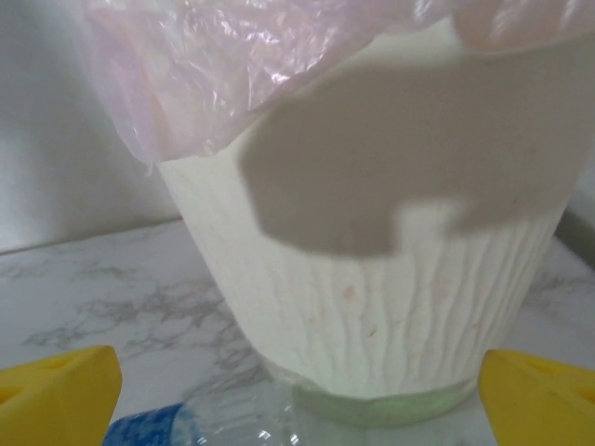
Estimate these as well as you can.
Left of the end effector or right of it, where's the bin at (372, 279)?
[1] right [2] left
[1] right
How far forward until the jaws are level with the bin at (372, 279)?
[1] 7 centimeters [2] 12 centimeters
[1] 7 centimeters
